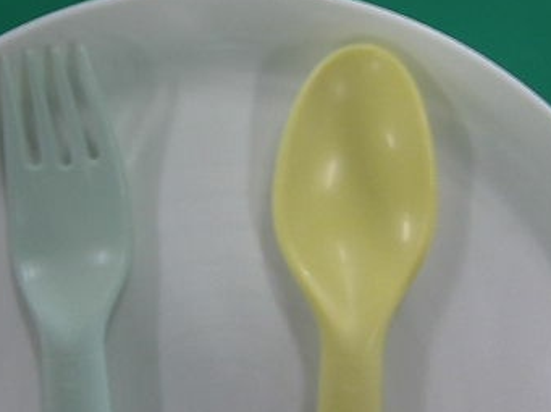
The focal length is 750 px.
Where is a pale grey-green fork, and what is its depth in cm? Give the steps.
Position in the image: (67, 225)
Endpoints: (14, 270), (130, 259)
Size in pixels = sqrt((130 - 14)^2 + (270 - 259)^2) = 117 px
Real size ≈ 2.4 cm
Depth = focal length * real size / size in pixels = 750 * 2.4 / 117 = 15.4 cm
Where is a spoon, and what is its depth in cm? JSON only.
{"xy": [356, 191], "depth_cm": 15.1}
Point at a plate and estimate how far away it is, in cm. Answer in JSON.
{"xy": [223, 340], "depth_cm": 15.5}
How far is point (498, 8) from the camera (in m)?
0.170
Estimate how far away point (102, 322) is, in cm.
15.2
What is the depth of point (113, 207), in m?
0.155
